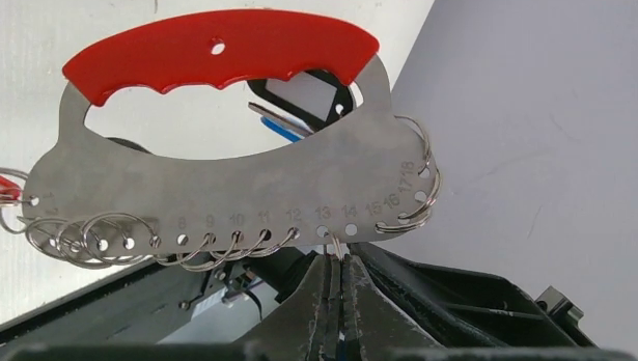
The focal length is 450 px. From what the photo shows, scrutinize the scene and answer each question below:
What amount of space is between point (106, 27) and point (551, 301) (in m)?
0.274

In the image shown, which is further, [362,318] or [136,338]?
[136,338]

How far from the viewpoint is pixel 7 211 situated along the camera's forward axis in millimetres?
278

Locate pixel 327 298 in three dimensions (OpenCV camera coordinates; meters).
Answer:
(0.002, 0.026, 0.099)

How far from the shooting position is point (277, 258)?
1.939ft

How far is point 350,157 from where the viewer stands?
15.9 centimetres

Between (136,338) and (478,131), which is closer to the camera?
(136,338)

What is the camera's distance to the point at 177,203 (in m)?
0.156

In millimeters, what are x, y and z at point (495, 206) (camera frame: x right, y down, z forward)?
(273, 41, 680)

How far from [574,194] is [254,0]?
0.512 meters

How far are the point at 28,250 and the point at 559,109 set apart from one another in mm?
616

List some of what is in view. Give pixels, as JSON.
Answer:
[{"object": "keyring", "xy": [212, 174]}]

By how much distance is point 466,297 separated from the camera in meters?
0.185

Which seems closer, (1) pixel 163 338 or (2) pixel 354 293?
(2) pixel 354 293

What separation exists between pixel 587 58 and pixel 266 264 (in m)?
0.497

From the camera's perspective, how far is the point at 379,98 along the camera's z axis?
162 millimetres

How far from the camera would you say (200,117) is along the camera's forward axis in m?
0.381

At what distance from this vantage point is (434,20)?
2.158 ft
